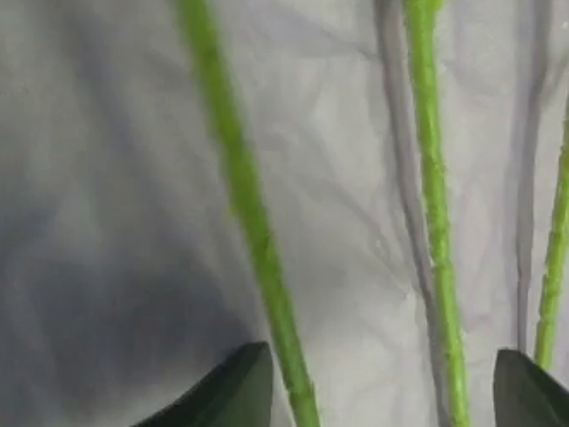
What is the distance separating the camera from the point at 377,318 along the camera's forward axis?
164 mm

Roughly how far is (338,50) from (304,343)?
6.0cm

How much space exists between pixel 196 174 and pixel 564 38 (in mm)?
92

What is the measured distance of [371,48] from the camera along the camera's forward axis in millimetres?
139

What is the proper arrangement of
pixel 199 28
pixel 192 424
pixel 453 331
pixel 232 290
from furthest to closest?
pixel 453 331 → pixel 232 290 → pixel 199 28 → pixel 192 424

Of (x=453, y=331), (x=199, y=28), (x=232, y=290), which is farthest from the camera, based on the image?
(x=453, y=331)

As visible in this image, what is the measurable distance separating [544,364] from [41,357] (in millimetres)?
133

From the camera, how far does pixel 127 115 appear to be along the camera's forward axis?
0.122m

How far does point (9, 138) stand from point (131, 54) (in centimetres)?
2.2

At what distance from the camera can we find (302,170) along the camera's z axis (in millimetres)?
140

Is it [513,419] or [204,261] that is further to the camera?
[204,261]

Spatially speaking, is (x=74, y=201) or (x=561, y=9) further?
(x=561, y=9)

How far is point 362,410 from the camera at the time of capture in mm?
173

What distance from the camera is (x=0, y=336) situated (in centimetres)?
12.6

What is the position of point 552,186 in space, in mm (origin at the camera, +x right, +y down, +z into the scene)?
(68, -7, 180)

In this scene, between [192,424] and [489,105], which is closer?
[192,424]

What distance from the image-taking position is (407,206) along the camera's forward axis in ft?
0.514

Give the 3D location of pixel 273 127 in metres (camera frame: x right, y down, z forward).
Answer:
(-0.001, -0.015, 0.134)

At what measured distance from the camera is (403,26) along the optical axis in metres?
0.142

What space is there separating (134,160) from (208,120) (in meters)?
0.014

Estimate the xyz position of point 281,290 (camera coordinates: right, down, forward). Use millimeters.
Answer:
(0, 15, 148)

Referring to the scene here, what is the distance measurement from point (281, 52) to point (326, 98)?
0.013 metres

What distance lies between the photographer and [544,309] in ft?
0.633
